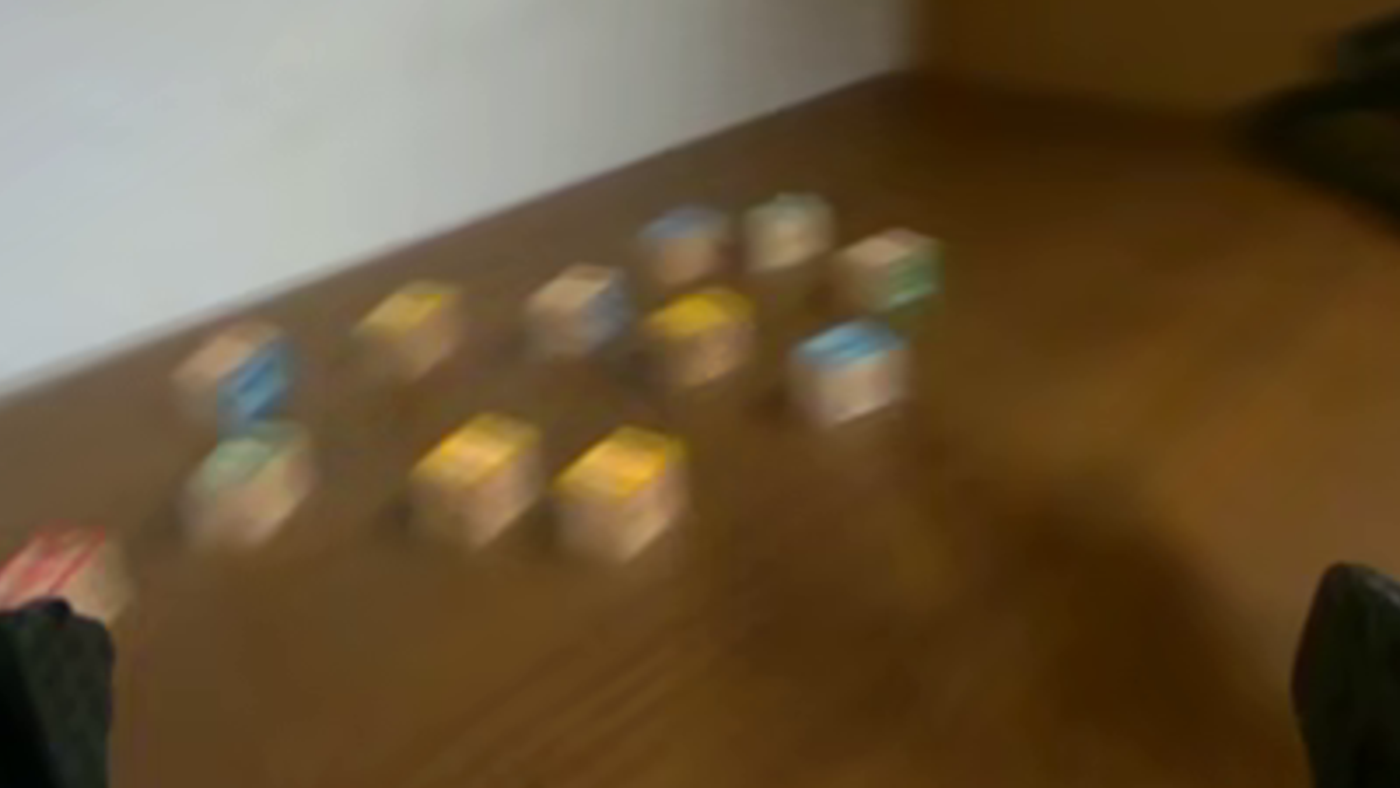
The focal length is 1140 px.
(1) Is it wrong to say the wooden cube at <481, 467> isn't to the right of the blue-faced cube at <232, 376>?
Solution: yes
(2) For the slowest grab of the wooden cube at <481, 467>, should the gripper parked at the right or left edge of the picture be used?
Solution: right
